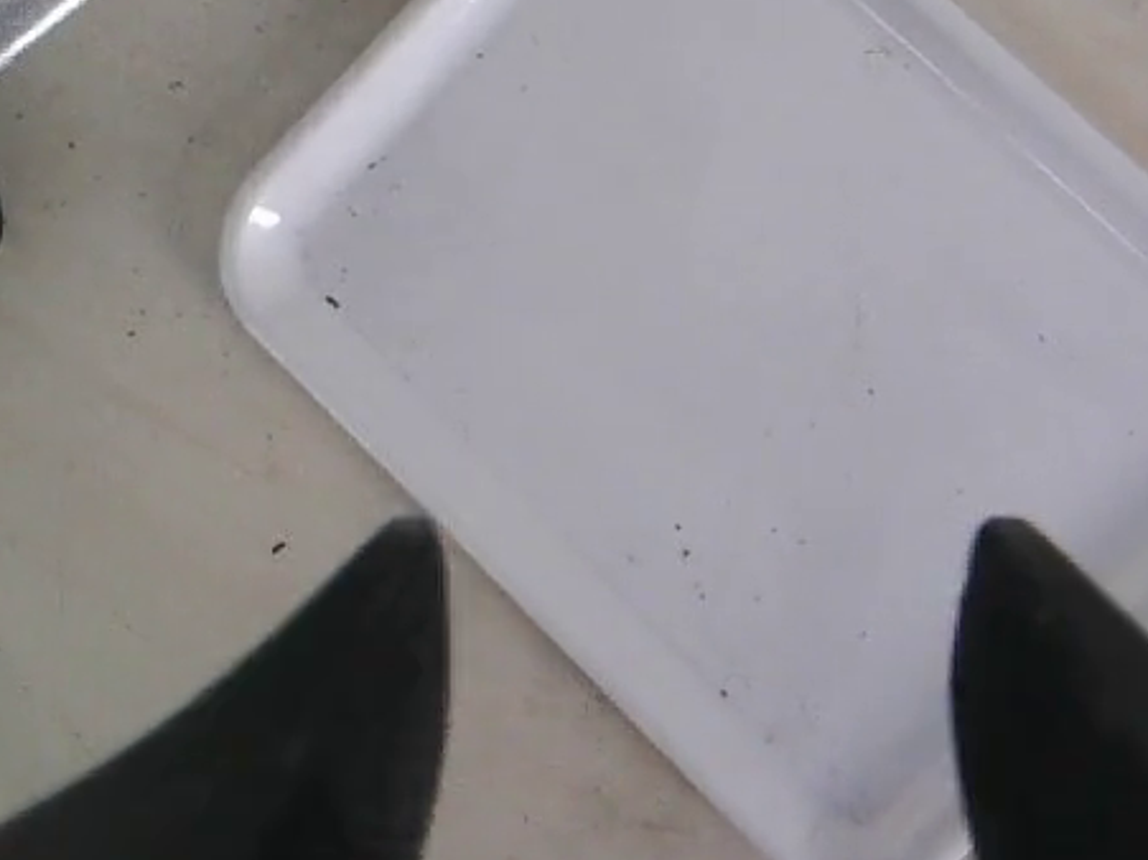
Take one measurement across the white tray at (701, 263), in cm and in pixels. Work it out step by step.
Real size ~ 19.3 cm
Opposite edges: (520, 601), (1029, 74)
Size in pixels = sqrt((1029 - 520)**2 + (601 - 74)**2) = 733 px
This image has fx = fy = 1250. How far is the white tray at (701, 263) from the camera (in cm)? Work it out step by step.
Distance from the camera = focal length * real size / size in pixels = 1250 * 19.3 / 733 = 32.9 cm
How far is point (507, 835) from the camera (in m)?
0.34
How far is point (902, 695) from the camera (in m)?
0.33
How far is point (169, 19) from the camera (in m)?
0.36
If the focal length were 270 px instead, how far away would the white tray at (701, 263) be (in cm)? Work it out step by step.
Distance from the camera = focal length * real size / size in pixels = 270 * 19.3 / 733 = 7.1 cm
